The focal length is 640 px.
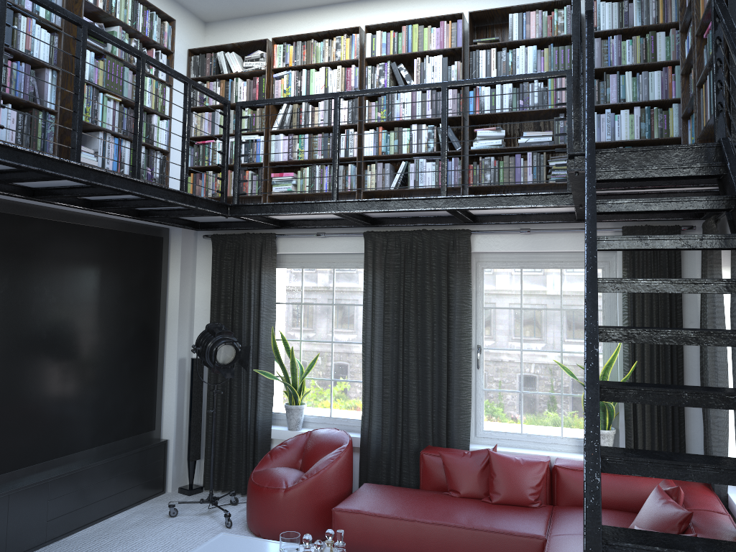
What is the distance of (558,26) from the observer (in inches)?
196

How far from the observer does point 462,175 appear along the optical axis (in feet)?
16.8

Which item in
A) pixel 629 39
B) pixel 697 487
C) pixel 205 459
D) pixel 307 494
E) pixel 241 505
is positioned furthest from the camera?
pixel 205 459

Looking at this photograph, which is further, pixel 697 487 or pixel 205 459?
pixel 205 459

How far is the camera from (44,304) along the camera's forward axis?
4.64m

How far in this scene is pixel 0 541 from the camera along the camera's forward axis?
419cm

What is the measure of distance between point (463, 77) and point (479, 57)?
195 millimetres

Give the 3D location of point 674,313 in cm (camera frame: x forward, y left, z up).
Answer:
(466, -224, -46)

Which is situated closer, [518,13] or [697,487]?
[697,487]

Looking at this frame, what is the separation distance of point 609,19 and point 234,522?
192 inches

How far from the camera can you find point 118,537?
471 cm

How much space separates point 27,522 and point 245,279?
251cm

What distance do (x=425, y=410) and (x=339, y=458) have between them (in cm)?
83

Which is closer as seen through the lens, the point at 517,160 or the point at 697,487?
the point at 697,487

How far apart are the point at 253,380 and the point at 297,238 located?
134 cm

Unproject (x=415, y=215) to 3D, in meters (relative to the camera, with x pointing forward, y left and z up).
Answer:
(5.37, -0.40, 0.30)

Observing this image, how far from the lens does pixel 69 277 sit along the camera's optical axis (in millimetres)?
4856

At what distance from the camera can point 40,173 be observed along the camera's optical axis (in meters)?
3.39

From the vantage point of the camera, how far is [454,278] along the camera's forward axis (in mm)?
5286

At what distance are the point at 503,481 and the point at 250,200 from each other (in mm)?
3322

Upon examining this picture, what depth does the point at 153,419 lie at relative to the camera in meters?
5.77

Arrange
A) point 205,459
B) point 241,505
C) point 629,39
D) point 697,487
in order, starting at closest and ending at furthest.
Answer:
point 697,487, point 629,39, point 241,505, point 205,459

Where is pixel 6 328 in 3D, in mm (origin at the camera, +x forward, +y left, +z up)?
(4329, 2460, -533)
